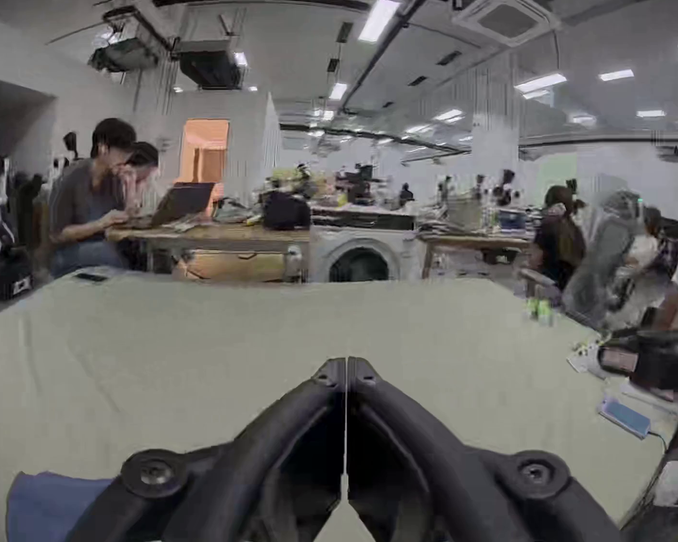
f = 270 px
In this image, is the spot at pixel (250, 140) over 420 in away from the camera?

no

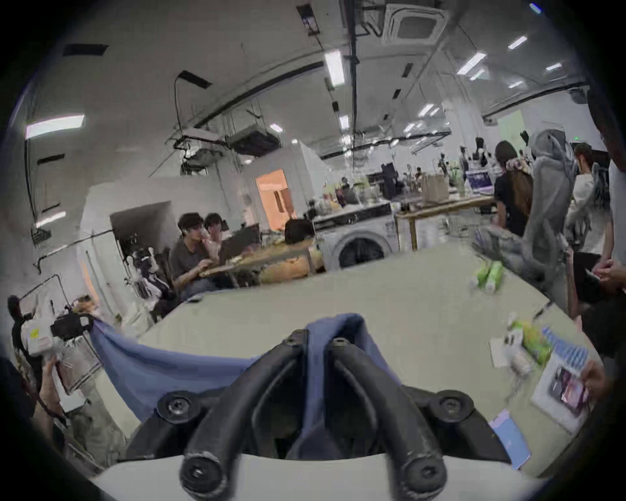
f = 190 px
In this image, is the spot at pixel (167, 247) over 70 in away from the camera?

yes

